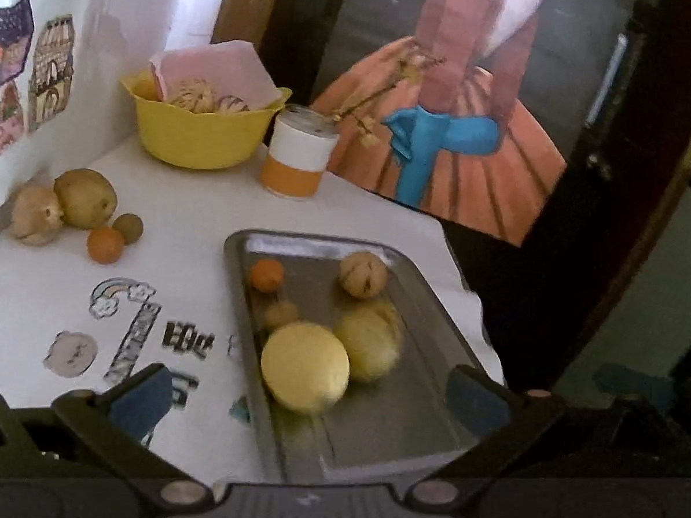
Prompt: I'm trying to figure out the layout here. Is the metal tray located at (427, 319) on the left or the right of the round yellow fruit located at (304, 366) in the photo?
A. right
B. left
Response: A

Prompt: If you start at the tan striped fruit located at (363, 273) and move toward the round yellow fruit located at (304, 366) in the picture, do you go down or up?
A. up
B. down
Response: B

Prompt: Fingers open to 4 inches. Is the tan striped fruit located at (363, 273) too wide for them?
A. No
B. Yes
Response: A

